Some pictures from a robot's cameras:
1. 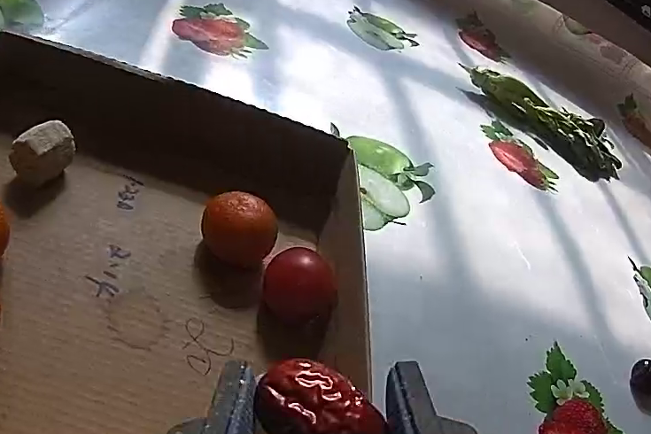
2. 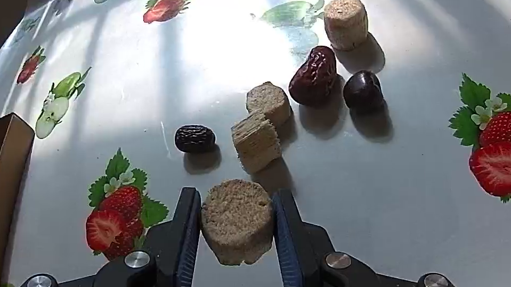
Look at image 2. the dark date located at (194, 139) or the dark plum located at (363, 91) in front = The dark plum
